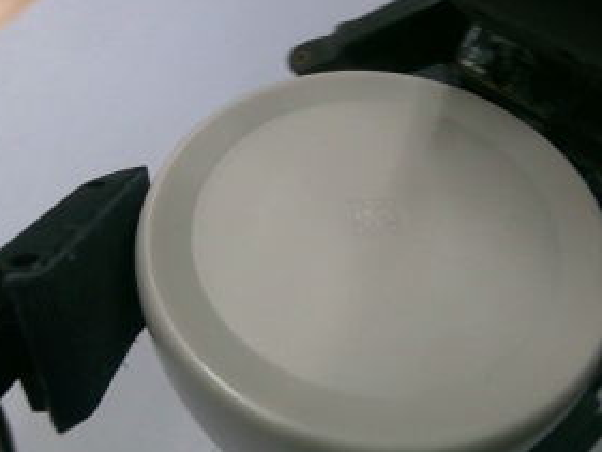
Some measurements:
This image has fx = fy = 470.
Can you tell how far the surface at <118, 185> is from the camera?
Roughly 86 millimetres from the viewpoint.

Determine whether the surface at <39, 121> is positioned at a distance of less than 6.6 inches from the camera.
no

